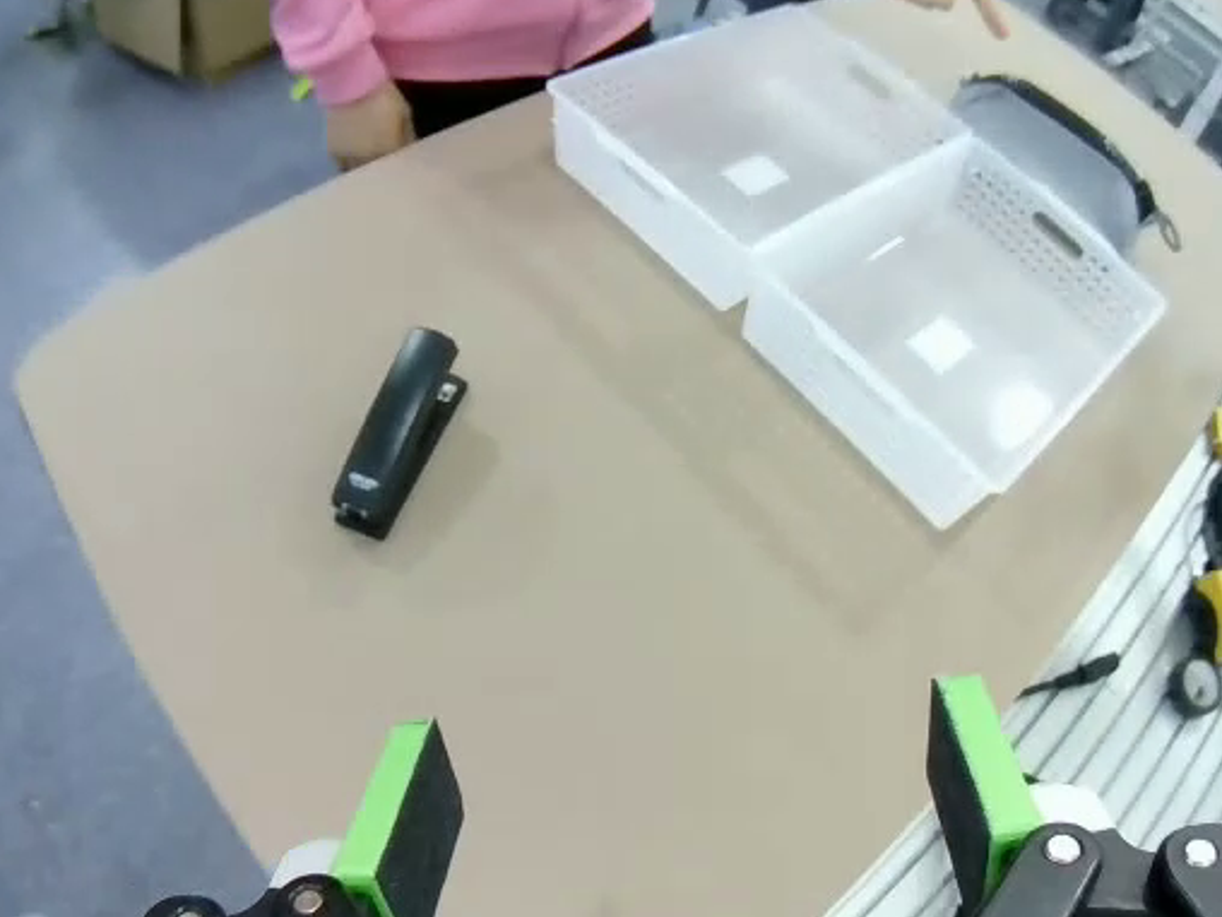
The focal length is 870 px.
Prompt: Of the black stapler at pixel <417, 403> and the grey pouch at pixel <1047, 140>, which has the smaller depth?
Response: black stapler

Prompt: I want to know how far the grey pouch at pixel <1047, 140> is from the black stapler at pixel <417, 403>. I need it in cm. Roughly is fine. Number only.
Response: 60

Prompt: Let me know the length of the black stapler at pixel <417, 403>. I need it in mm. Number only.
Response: 121

